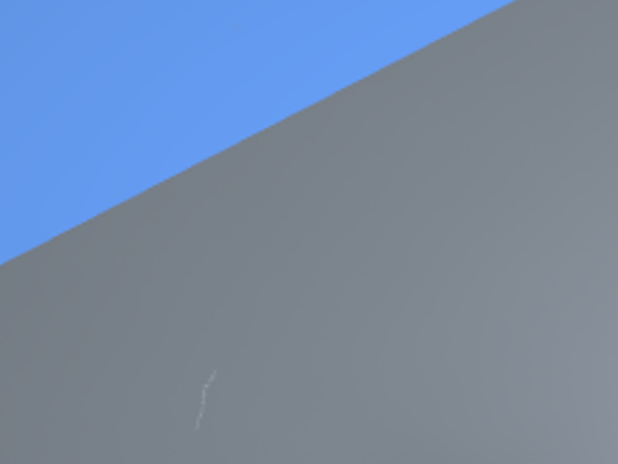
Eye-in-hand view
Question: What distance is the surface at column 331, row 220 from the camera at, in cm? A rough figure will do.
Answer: 18 centimetres from the camera.

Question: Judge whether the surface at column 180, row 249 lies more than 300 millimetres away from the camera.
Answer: No

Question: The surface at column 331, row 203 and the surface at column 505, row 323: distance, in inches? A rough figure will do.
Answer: roughly 2 inches

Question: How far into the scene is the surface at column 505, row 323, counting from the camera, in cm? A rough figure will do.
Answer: Estimated at 17 centimetres.

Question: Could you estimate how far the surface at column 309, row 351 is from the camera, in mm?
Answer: Around 169 millimetres.

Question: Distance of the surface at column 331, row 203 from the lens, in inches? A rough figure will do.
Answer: 7 inches, roughly.

